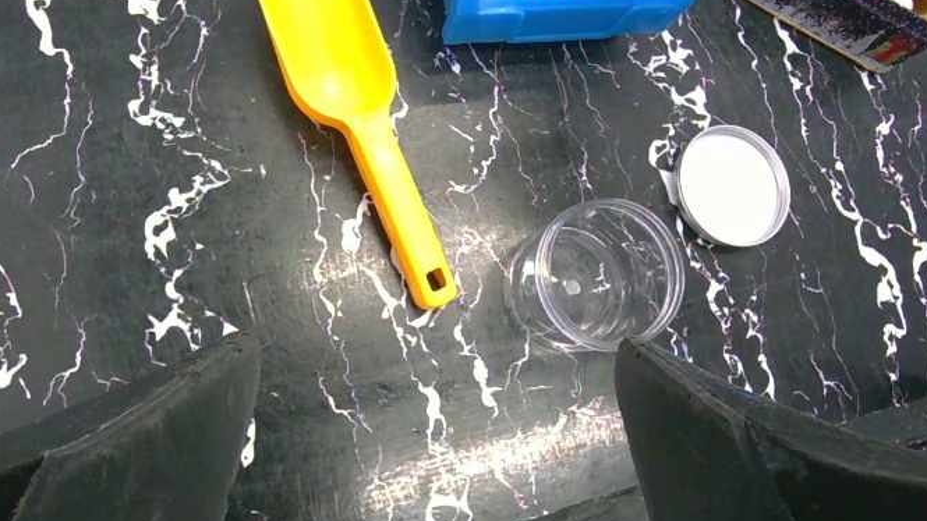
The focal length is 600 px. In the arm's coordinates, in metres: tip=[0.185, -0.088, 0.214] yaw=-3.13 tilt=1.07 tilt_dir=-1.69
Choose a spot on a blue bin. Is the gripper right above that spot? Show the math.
Blue bin: pixel (542, 14)
Spot straight below the gripper: (360, 371)
Offset right in the image ≈ 0.096 m
Offset up in the image ≈ 0.204 m
Image right, in the arm's axes = (cos(yaw), sin(yaw)) = (cos(-3.13), sin(-3.13)) = (-1.000, -0.012)
Image up, in the arm's axes = (-sin(yaw), cos(yaw)) = (0.012, -1.000)
Move = offset right · image right + offset up · image up = 0.096 · (-1.000, -0.012) + 0.204 · (0.012, -1.000) = (-0.094, -0.205) m
Goal = tip + move = (0.185, -0.088) + (-0.094, -0.205) = (0.091, -0.293) m
Length of the move = √((-0.094)² + (-0.205)²) = 0.226 m
Lined up (within 0.02 m)? 0.226 ≥ 0.02, so no
